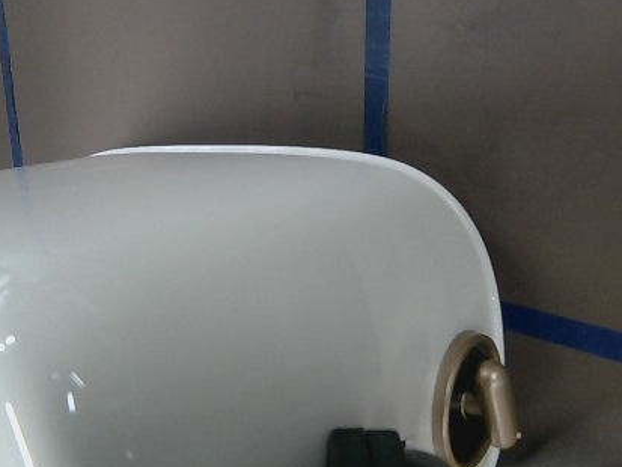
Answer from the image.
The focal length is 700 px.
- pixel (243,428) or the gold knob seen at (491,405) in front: Pixel (243,428)
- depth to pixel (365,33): 24.2 centimeters
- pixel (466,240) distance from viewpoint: 21.1 centimeters
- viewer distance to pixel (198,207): 17.0 centimeters
